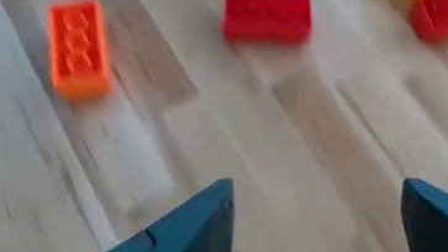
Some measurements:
**Question:** Compute the distance along the gripper's forward axis from the finger tips to the red block seen at (267, 15). In centimetres, please. Format: JSON
**Answer:** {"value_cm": 20.6}

**Question:** Please estimate how far the small orange block seen at (80, 52) lies ahead of the gripper tips along its pointing axis. In centimetres, please. Format: JSON
**Answer:** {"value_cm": 16.5}

**Question:** Follow the gripper's pointing line: does it get within 2 centimetres of the red block seen at (267, 15)? Format: JSON
**Answer:** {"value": false}

**Question:** Left/right offset of the small orange block seen at (80, 52) with respect to the end effector? In centimetres, please. Format: JSON Count right as positive.
**Answer:** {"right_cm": -14.4}

**Question:** Gripper-frame vertical error to the small orange block seen at (80, 52)? In centimetres, please. Format: JSON Positive means up.
**Answer:** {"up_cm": 1.0}

